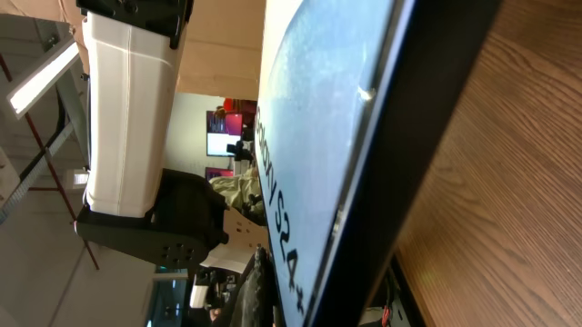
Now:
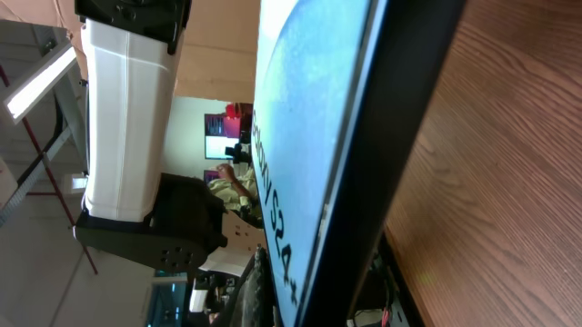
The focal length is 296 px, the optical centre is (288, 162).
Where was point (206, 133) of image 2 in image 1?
[208, 130]
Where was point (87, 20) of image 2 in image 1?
[89, 13]
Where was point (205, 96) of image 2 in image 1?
[207, 93]
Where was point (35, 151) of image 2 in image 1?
[38, 146]
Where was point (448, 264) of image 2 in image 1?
[450, 263]
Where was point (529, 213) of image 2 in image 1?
[533, 212]
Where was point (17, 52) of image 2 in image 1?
[20, 47]
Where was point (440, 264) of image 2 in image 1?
[442, 263]
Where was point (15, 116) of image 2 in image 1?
[18, 111]
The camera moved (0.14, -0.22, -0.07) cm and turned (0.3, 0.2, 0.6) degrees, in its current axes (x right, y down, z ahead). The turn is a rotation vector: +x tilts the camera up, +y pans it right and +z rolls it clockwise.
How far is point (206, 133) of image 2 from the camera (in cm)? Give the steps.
Match in image 1: (208, 130)
Lens distortion: small
Without the rotation = (208, 130) rotated by (-0.3, -0.2, -0.6) degrees = (207, 132)
Disparity in x = 207 - 206 = 1 px, too small to triangulate
Depth ~ 300.2 cm
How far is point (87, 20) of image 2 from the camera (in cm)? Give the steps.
Match in image 1: (89, 13)
Lens distortion: small
Without the rotation = (89, 13) rotated by (-0.3, -0.2, -0.6) degrees = (86, 17)
Disparity in y = 17 - 20 = -3 px, too small to triangulate
Depth ~ 17.5 cm
